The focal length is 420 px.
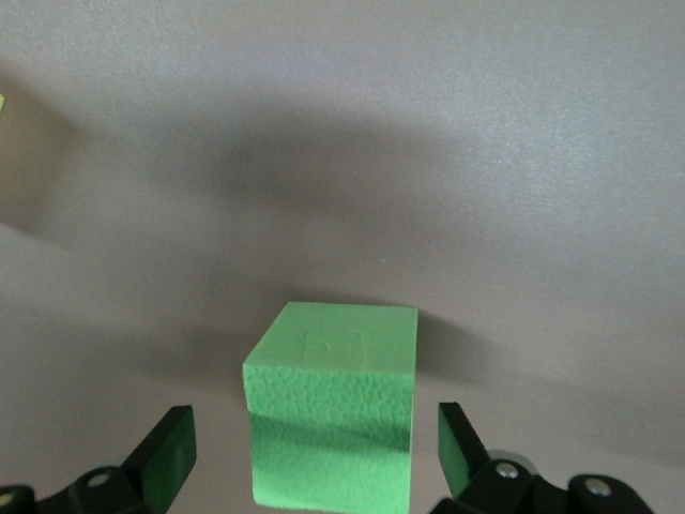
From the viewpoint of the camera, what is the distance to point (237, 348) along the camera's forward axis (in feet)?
0.67

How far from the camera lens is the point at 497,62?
155 millimetres

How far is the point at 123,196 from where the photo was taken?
0.629 ft

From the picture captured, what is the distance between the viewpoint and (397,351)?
146 millimetres

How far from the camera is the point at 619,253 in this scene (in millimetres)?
168

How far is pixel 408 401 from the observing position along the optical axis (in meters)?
0.13

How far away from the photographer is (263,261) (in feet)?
0.62

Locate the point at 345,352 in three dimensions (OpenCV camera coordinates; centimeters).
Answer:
(0.0, 3.3, 14.5)

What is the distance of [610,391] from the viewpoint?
184 mm

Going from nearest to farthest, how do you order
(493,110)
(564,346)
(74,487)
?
(74,487), (493,110), (564,346)

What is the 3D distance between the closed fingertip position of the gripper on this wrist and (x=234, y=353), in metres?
0.06

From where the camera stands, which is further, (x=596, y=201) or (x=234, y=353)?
(x=234, y=353)

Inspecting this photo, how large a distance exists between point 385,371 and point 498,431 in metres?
0.10

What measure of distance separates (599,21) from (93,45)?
0.20m

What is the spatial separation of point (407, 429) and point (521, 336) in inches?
3.11

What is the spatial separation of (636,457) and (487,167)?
0.15 m

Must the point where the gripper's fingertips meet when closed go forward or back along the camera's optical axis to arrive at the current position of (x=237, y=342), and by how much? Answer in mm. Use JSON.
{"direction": "forward", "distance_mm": 40}

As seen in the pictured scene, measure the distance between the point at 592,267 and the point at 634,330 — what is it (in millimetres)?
35

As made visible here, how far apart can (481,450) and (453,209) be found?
94 millimetres

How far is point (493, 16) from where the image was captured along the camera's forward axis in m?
0.15

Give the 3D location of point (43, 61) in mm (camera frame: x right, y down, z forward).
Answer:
(-132, -86, 180)

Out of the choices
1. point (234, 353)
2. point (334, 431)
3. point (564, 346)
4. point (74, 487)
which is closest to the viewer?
point (74, 487)

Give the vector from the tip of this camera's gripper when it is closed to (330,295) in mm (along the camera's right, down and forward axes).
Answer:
(4, -43, 27)

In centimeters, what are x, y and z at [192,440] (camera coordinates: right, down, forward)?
(-5.5, 6.5, 14.8)

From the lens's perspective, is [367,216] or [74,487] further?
[367,216]

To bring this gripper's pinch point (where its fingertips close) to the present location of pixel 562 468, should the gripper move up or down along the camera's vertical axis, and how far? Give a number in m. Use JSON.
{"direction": "down", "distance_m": 0.041}

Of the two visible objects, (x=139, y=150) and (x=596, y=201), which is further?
(x=139, y=150)
